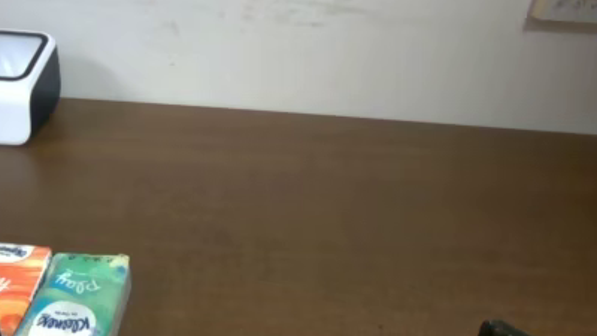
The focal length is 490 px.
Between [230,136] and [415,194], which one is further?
[230,136]

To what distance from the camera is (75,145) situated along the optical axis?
49.4 cm

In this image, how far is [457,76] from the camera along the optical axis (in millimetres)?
641

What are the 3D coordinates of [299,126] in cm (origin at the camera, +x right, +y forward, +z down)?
(-0.1, 60.9, -5.2)

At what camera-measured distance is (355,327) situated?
1.093 feet

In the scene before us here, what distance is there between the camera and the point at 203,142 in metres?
0.539

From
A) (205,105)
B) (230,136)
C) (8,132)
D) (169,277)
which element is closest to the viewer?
(169,277)

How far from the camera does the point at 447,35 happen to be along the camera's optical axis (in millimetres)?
612

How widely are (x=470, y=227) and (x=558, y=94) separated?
0.311 metres

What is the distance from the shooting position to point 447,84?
64.5cm

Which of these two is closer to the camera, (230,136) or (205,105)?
(230,136)

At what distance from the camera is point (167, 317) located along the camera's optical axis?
313mm

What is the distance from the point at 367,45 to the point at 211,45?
192 mm

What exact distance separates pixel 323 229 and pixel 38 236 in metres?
0.236

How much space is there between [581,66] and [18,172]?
2.191ft

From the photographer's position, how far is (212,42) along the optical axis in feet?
1.925

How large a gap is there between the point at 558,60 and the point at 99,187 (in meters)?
0.568

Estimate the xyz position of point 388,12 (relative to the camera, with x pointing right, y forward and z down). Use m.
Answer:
(0.105, 0.591, -0.184)

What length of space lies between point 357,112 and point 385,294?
1.087 ft

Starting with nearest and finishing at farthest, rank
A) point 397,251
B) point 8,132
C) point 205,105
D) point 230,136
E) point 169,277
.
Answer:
point 169,277 → point 397,251 → point 8,132 → point 230,136 → point 205,105

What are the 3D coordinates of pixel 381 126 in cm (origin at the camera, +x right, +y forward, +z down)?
(10.3, 63.9, -5.4)

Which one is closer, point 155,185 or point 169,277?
point 169,277

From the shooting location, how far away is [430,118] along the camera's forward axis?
668 mm
